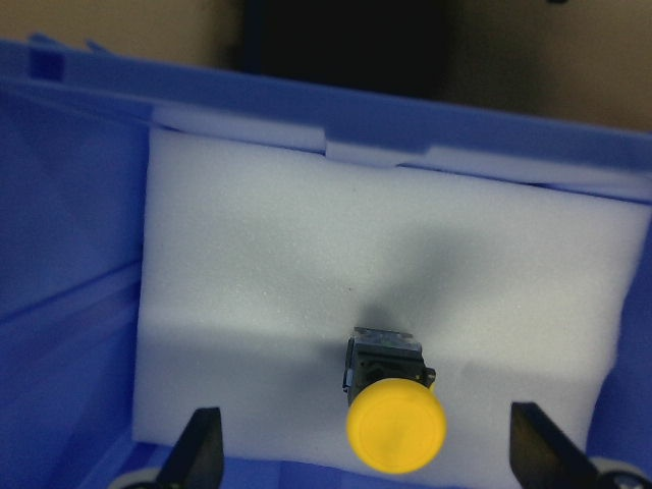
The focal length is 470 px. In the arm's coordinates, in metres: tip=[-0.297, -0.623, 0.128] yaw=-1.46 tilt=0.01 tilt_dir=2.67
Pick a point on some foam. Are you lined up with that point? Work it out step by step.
Foam: at (279, 250)
Going straight down, the gripper lands at: (360, 394)
Offset right in the picture ≈ -0.039 m
Offset up in the picture ≈ 0.047 m
Picture right, in the arm's axes = (cos(yaw), sin(yaw)) = (cos(-1.46), sin(-1.46)) = (0.111, -0.994)
Picture up, in the arm's axes = (-sin(yaw), cos(yaw)) = (0.994, 0.111)
Move = offset right × picture right + offset up × picture up = -0.039 × (0.111, -0.994) + 0.047 × (0.994, 0.111) = (0.042, 0.044) m
New position = tip + move = (-0.297, -0.623) + (0.042, 0.044) = (-0.255, -0.579) m
Length of the move = √(0.042² + 0.044²) = 0.061 m
Lined up (within 0.02 m)? 0.061 ≥ 0.02, so no
